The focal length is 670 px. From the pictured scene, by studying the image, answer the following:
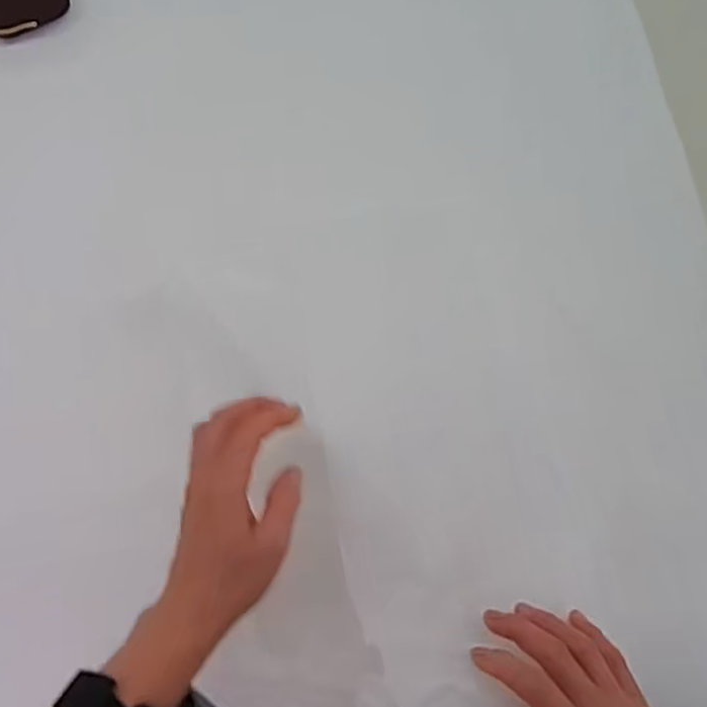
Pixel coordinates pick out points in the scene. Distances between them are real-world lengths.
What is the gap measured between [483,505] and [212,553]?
21.3 centimetres

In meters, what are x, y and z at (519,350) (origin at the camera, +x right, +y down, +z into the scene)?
(0.132, -0.007, 0.549)

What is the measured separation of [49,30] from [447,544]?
1.882ft

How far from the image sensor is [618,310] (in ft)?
1.87

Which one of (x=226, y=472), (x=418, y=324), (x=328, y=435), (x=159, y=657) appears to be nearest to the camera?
(x=159, y=657)

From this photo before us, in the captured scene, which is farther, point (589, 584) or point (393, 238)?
point (393, 238)

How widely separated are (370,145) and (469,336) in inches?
7.42

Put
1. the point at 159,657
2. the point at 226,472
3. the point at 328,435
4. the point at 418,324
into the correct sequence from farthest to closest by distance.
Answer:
the point at 418,324, the point at 328,435, the point at 226,472, the point at 159,657

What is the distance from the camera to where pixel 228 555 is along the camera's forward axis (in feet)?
1.25

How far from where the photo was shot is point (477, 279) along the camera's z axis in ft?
1.86

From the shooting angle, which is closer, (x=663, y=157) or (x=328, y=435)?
(x=328, y=435)

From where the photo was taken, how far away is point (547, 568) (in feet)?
1.64

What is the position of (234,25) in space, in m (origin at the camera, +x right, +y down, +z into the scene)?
(-0.118, -0.323, 0.614)

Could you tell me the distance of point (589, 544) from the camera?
0.51 metres

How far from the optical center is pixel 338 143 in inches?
22.44

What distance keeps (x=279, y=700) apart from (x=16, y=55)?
577mm

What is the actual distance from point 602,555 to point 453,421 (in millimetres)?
139

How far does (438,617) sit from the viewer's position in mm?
464

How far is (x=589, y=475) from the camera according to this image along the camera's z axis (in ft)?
1.73

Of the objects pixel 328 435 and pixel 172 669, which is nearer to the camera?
pixel 172 669

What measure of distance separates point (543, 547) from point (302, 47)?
48.2 centimetres

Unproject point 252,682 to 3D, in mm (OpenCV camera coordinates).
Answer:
(-67, 208, 453)

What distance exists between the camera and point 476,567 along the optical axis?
48.7 cm
